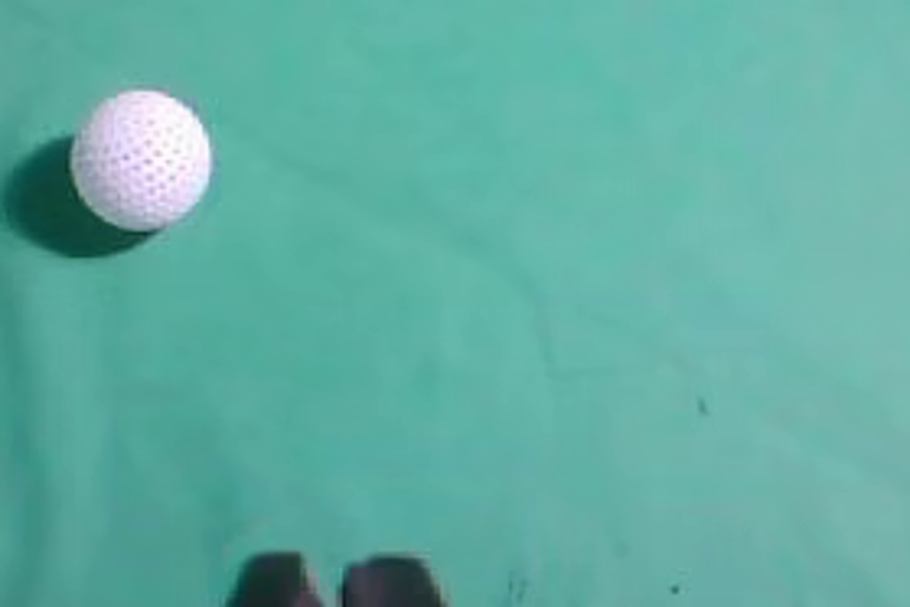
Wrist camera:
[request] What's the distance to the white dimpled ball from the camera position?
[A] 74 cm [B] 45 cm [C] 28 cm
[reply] [B]
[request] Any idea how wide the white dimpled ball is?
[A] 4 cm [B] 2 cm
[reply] [A]
